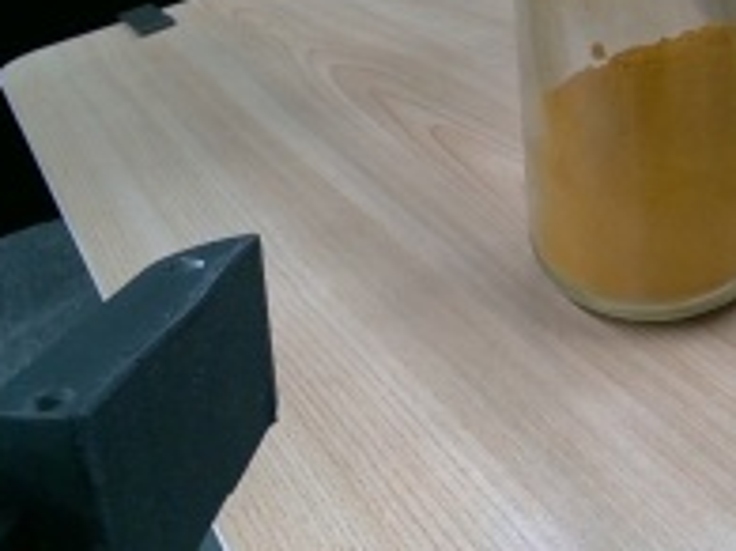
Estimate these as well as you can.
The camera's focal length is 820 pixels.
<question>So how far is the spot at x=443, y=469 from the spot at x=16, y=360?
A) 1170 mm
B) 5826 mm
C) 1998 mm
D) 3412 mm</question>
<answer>A</answer>
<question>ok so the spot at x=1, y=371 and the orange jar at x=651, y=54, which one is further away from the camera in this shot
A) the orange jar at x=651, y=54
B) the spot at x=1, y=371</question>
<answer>B</answer>
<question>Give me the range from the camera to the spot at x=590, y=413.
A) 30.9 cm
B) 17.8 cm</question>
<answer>B</answer>
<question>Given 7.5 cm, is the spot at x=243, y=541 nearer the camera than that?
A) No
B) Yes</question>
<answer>A</answer>
